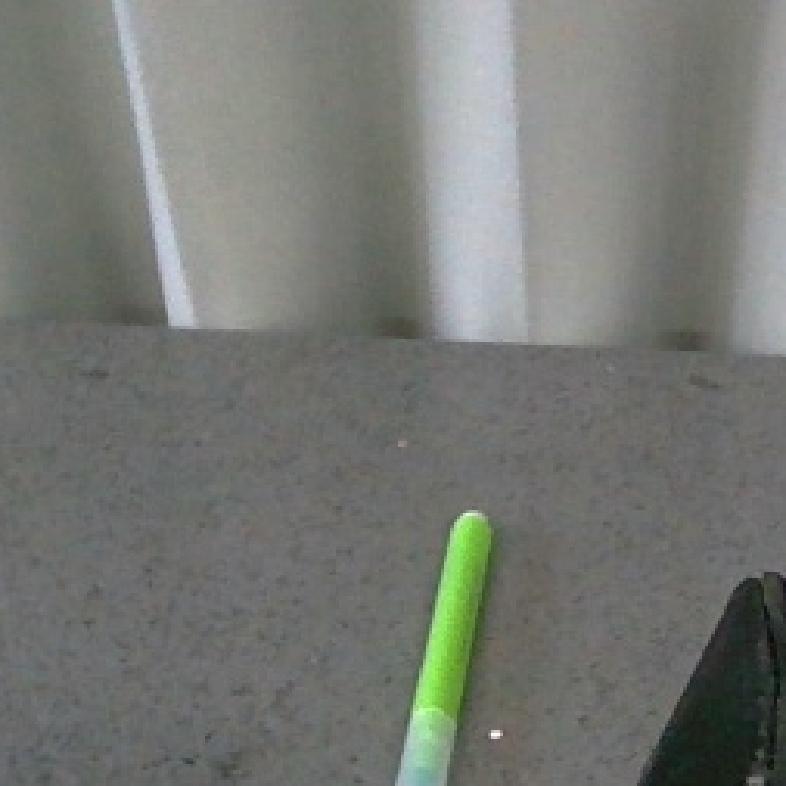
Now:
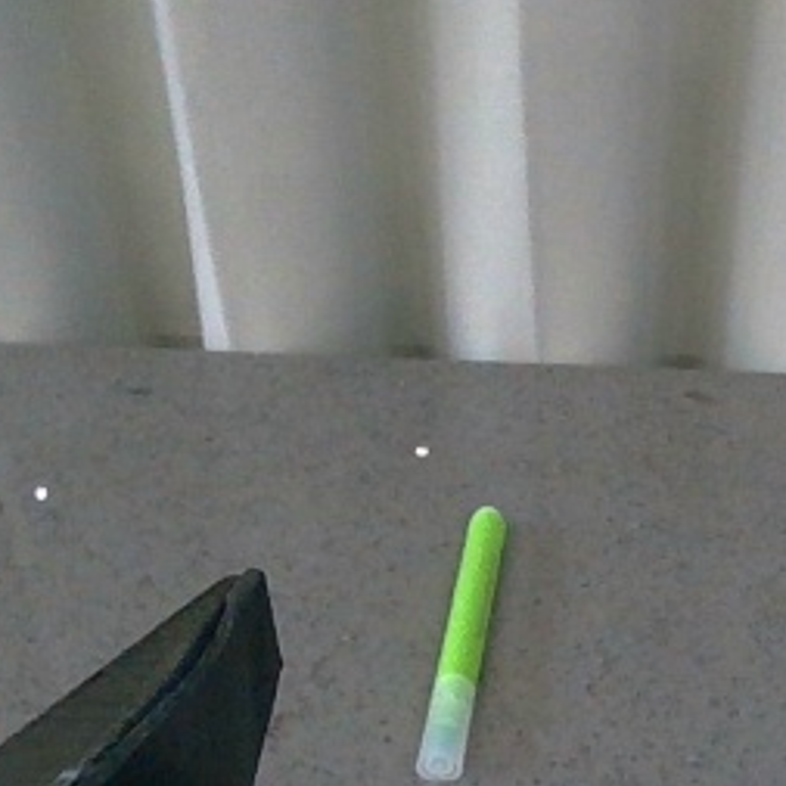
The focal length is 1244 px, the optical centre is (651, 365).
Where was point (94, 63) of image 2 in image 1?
[40, 13]
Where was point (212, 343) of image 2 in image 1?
[176, 319]
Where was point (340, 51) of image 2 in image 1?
[311, 2]
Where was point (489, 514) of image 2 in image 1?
[473, 519]
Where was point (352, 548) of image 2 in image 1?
[323, 555]
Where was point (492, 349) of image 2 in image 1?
[479, 328]
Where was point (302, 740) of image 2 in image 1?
[263, 782]
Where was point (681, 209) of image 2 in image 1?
[687, 179]
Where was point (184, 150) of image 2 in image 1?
[139, 111]
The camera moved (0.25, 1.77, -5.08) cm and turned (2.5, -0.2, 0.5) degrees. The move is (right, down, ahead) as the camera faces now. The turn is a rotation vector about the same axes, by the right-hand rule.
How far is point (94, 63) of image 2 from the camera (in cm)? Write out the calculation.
In image 1: (40, 13)
Lens distortion: small
Without the rotation = (40, 13) rotated by (-2.5, 0.2, -0.5) degrees = (49, 77)
Parallax in x = 49 - 94 = -45 px
Pixels from centre = 49 - 651 = -602 px
Depth = (focal length × move right - pixels from centre × move ahead) / parallax = (1244 × 0.25 - (-602) × (-5.08)) / (-45) = (311 - 3058.16) / (-45) = -2747.16 / (-45) = 61.0 cm
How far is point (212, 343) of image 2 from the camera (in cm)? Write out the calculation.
In image 1: (176, 319)
Lens distortion: small
Without the rotation = (176, 319) rotated by (-2.5, 0.2, -0.5) degrees = (181, 377)
Parallax in y = 377 - 343 = 34 px
Pixels from centre = 377 - 365 = 12 px
Depth = (focal length × move down - pixels from centre × move ahead) / parallax = (1244 × 1.77 - 12 × (-5.08)) / 34 = (2201.88 - (-60.96)) / 34 = 2262.84 / 34 = 66.6 cm
